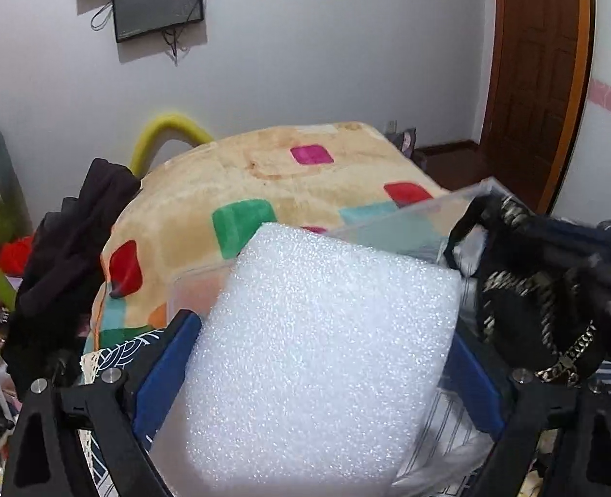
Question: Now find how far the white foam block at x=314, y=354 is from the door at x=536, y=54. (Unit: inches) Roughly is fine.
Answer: Roughly 85 in

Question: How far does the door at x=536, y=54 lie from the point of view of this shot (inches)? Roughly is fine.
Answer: Roughly 44 in

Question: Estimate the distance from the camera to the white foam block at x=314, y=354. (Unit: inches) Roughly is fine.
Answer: Roughly 3 in

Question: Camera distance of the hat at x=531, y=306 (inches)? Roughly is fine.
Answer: Roughly 4 in

